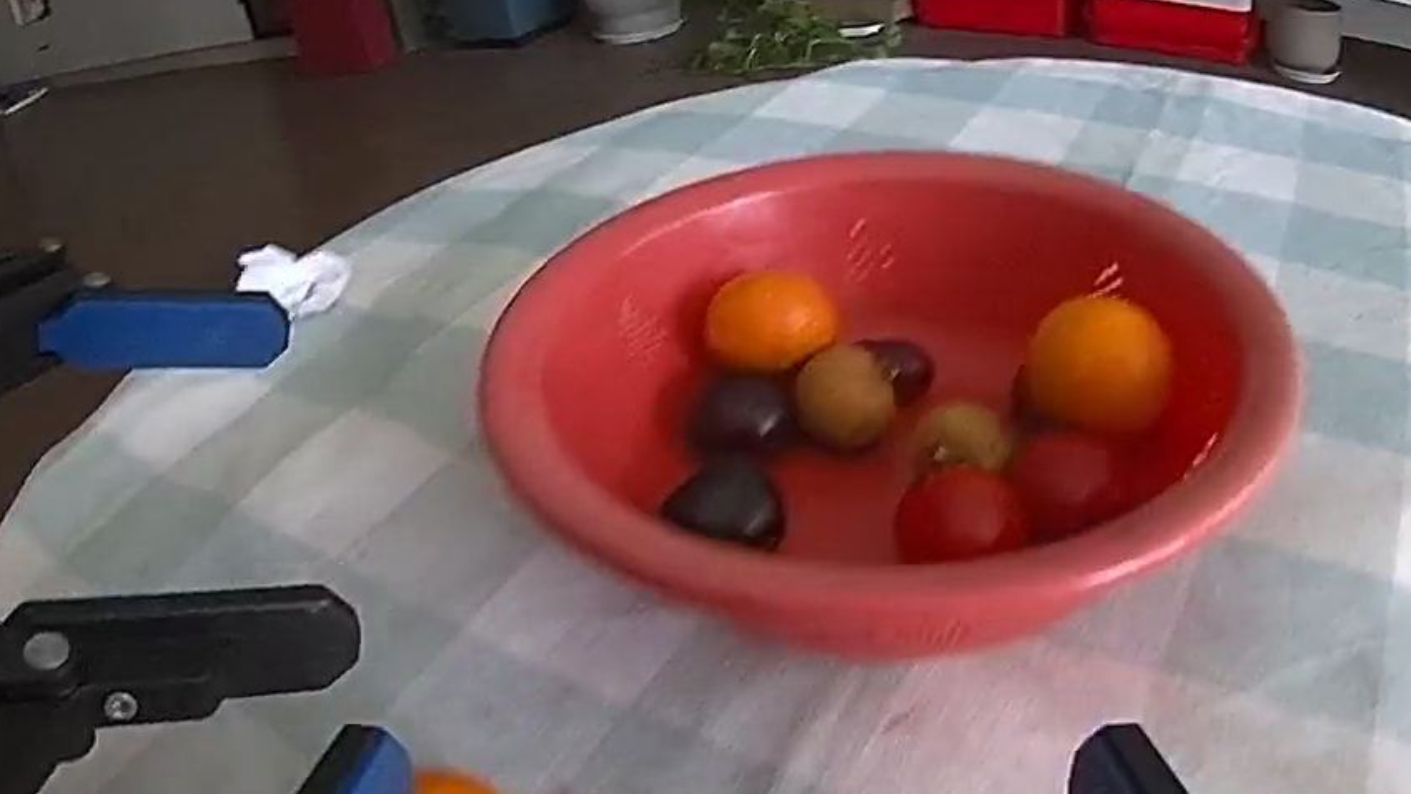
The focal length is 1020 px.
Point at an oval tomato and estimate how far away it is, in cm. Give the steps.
Position in the image: (960, 510)
Endpoints: (894, 524), (1021, 503)
Size in the image = √((1021 − 894)² + (524 − 503)²) = 129 px
True size ≈ 2.9 cm
Depth = focal length × true size / size in the image = 1020 × 2.9 / 129 = 22.9 cm
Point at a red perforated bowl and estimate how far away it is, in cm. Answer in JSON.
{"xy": [950, 255], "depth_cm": 30.9}
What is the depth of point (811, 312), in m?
0.285
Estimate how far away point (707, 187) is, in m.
0.307
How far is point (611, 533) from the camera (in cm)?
18.8
